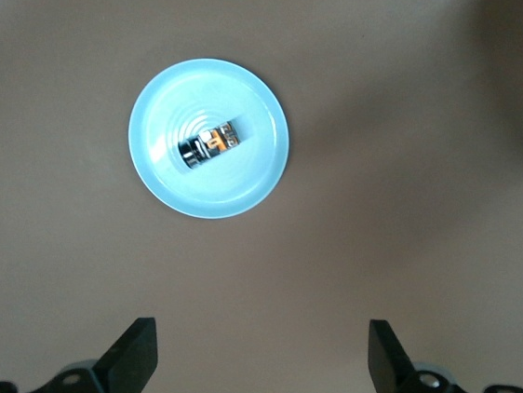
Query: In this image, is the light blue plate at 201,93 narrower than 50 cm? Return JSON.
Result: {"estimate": true}
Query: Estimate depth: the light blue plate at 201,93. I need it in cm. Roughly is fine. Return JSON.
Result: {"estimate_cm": 42}
